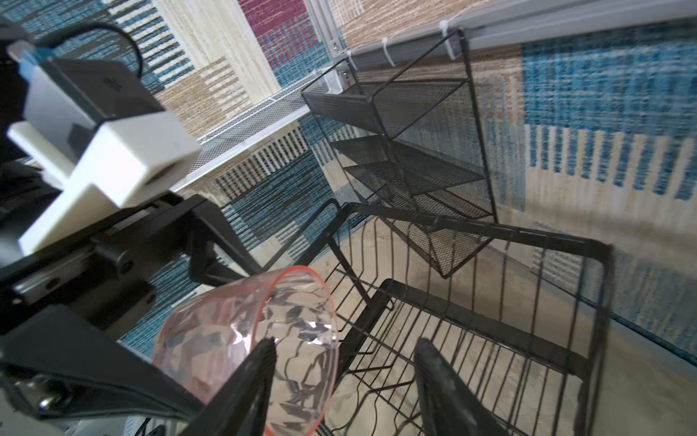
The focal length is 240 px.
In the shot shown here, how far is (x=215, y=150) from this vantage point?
1.764ft

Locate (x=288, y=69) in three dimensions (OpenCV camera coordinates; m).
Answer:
(-0.132, -0.323, 0.578)

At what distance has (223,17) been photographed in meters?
0.497

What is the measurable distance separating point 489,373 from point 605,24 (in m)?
0.379

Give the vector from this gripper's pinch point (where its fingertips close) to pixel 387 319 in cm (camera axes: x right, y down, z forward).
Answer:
(8.4, 13.8, 38.0)

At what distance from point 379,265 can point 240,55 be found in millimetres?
539

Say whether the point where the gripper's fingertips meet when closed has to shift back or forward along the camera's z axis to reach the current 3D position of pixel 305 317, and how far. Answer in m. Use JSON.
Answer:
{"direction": "forward", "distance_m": 0.065}

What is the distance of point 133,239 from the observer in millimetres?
138

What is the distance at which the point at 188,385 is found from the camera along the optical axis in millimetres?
118

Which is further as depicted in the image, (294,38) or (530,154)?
(294,38)

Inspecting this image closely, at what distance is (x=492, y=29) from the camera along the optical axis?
9.03 inches

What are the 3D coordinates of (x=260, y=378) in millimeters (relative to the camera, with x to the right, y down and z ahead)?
(-27, 49, 78)

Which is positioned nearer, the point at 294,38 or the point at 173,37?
the point at 173,37

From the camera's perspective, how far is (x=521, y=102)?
308mm

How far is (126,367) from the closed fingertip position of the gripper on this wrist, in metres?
0.095

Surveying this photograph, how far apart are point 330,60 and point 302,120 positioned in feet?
0.495

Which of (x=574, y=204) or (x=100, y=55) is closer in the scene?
(x=574, y=204)

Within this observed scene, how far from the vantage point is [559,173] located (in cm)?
31.6

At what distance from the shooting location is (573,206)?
1.055 feet

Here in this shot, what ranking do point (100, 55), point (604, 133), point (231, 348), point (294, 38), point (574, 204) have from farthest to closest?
point (294, 38)
point (100, 55)
point (574, 204)
point (604, 133)
point (231, 348)

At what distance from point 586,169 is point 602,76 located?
0.326ft

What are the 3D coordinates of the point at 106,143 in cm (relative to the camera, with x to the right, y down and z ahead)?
(-8.4, -2.4, 8.6)

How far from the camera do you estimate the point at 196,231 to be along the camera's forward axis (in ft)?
0.580

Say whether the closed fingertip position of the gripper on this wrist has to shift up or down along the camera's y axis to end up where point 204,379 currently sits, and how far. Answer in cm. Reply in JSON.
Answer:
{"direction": "down", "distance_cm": 2.1}

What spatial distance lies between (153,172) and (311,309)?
0.112 metres

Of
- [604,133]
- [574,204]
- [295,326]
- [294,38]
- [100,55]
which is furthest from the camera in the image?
[294,38]

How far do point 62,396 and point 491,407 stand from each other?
16.50 inches
